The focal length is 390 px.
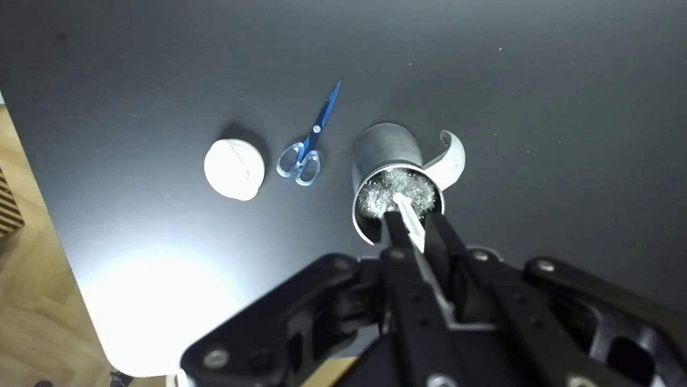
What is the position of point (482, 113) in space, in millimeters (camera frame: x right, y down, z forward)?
(194, -117, 562)

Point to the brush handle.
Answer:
(410, 216)

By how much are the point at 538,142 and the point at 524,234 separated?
14.8 centimetres

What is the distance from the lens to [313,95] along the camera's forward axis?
1.822ft

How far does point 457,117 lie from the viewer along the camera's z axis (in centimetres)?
56.4

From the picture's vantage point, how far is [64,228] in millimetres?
631

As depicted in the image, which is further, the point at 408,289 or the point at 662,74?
the point at 662,74

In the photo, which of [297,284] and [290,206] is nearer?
[297,284]

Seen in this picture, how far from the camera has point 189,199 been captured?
610 millimetres

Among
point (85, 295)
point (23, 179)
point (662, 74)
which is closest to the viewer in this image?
point (662, 74)

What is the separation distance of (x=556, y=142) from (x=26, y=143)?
30.76 inches

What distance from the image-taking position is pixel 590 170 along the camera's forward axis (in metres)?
0.589

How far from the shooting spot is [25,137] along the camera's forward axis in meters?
0.581

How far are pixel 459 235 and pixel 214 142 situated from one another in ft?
1.321

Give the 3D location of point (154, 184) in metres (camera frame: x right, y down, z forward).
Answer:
(-0.293, -0.017, 0.603)

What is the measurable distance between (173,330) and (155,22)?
49.9cm

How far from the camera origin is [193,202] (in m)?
0.613

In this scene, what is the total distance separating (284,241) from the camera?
2.074 ft
